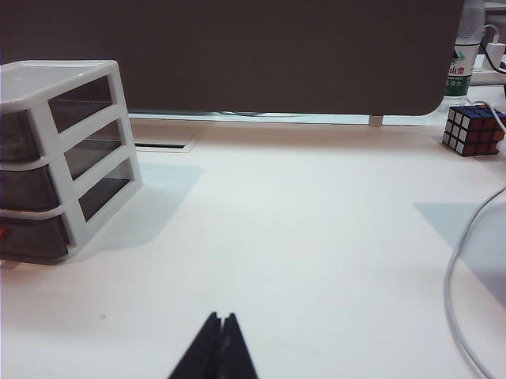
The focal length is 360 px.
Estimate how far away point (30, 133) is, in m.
0.289
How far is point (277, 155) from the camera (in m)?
0.559
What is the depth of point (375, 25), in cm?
54.4
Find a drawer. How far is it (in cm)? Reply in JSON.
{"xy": [64, 158], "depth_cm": 32.7}
